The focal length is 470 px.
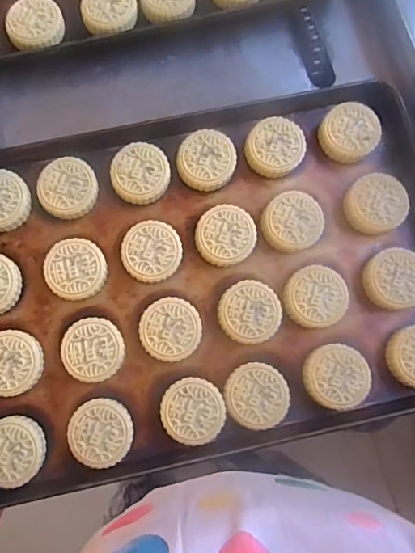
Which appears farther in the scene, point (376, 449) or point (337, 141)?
point (376, 449)

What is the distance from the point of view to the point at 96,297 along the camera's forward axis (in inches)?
21.80

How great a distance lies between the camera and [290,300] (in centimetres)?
55.9

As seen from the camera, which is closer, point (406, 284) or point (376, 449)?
point (406, 284)

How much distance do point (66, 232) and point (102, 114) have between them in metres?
0.167

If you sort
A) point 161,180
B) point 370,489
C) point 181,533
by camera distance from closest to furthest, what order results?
point 181,533
point 161,180
point 370,489

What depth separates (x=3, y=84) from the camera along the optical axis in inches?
23.19

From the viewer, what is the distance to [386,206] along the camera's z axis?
581 mm

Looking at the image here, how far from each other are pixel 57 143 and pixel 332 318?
39.8 cm

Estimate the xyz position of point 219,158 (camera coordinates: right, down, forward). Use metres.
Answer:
(0.012, -0.145, 0.569)

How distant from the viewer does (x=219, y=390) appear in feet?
1.800

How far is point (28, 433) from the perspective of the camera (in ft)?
1.642

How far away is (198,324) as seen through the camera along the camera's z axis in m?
0.541

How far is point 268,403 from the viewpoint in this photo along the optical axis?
1.752 ft

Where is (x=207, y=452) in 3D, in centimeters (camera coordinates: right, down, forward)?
(-0.3, 19.7, 53.7)

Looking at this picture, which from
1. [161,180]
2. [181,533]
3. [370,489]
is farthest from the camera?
[370,489]

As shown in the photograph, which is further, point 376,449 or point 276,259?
point 376,449

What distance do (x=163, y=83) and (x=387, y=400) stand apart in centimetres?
48.1

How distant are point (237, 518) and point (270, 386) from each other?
0.717 feet

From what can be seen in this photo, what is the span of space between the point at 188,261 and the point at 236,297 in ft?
0.244

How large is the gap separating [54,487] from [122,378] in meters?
0.136

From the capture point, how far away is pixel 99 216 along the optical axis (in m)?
0.568

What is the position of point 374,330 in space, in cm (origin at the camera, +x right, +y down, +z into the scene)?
(19.6, 6.3, 58.4)
